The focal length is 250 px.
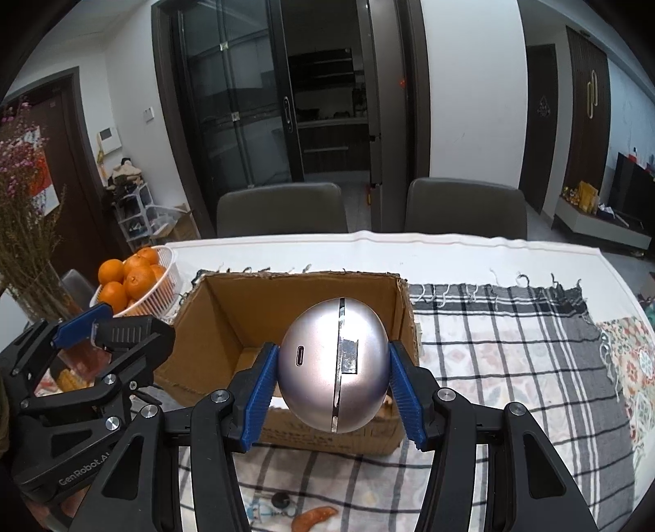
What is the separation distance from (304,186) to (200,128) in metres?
1.262

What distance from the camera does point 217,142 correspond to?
131.8 cm

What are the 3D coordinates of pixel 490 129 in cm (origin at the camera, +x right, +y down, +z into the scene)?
(84.5, -80.6, 95.8)

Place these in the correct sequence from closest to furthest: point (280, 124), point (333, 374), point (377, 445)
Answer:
point (333, 374)
point (377, 445)
point (280, 124)

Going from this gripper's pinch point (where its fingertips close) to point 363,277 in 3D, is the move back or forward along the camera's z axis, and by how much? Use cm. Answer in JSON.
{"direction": "forward", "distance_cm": 12.0}

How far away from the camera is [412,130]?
1174mm

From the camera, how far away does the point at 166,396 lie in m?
0.305

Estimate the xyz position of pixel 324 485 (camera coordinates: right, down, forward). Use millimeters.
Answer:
(-8, 227, 213)

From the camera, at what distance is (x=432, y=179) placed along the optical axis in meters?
0.582

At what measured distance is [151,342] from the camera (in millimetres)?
109

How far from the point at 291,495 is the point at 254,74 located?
1662mm

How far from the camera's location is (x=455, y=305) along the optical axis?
393 mm

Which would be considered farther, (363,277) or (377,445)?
(363,277)

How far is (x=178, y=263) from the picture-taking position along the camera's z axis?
594 millimetres

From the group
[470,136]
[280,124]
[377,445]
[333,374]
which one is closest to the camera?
[333,374]

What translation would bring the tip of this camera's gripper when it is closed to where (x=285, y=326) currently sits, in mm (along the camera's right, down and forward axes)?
(-59, 21, 187)

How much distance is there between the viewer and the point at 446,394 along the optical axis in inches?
2.85

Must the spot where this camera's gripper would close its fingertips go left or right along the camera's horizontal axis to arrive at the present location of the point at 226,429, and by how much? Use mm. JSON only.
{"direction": "left", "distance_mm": 33}

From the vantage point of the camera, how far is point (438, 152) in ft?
3.656

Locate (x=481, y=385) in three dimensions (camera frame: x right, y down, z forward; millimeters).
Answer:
(204, 141, 279)

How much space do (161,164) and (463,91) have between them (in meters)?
1.888

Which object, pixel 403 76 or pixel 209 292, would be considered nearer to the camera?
pixel 209 292

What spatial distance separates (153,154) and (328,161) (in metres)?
2.270

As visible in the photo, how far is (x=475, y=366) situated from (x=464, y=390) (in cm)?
4.3

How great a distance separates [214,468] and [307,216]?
0.609 meters

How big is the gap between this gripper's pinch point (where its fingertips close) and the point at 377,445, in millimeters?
132

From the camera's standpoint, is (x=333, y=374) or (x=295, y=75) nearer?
(x=333, y=374)
